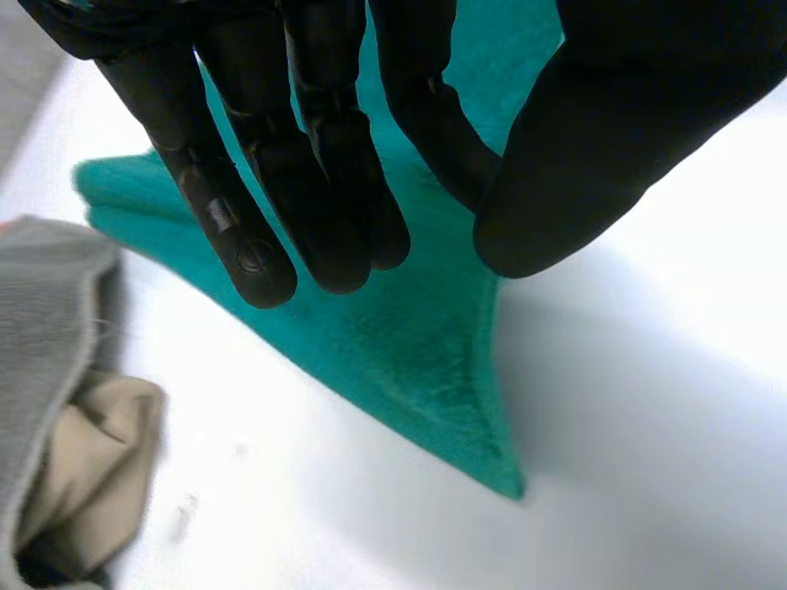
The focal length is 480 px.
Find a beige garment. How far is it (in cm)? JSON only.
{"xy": [86, 500], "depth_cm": 25.7}
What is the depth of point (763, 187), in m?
0.20
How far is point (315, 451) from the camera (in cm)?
22.7
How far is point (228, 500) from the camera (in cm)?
23.8
